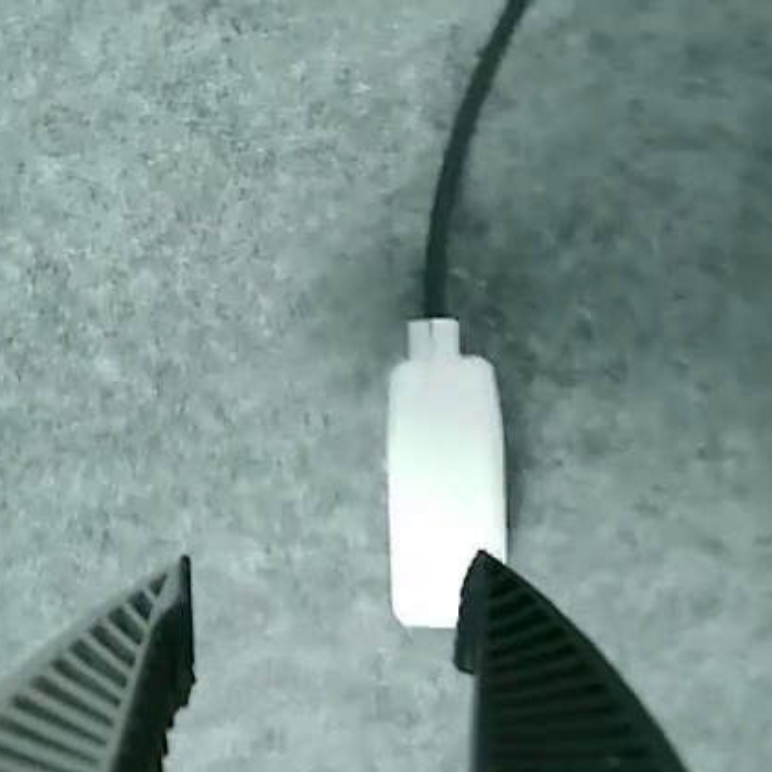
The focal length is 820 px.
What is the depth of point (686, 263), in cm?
16.2
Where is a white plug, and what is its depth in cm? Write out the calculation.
Location: (448, 453)
Edge pixels: (442, 319), (450, 627)
Apparent size = √((450 − 442)² + (627 − 319)²) = 308 px
Real size ≈ 5.8 cm
Depth = focal length × real size / apparent size = 820 × 5.8 / 308 = 15.4 cm
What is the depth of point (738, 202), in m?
0.158
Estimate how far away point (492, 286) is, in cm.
17.3
